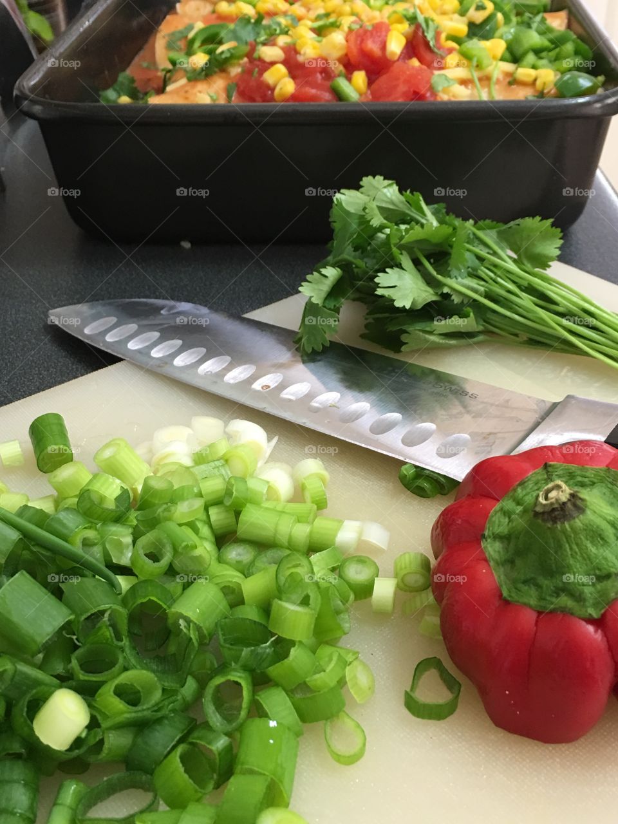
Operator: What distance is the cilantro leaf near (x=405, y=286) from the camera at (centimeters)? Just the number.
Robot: 38.6
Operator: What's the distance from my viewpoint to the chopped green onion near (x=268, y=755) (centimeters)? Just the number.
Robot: 30.2
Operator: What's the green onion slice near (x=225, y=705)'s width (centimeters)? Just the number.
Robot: 1.2
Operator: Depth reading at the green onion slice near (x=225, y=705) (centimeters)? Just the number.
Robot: 31.5
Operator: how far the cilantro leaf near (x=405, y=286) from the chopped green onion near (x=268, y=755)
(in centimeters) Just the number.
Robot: 15.5
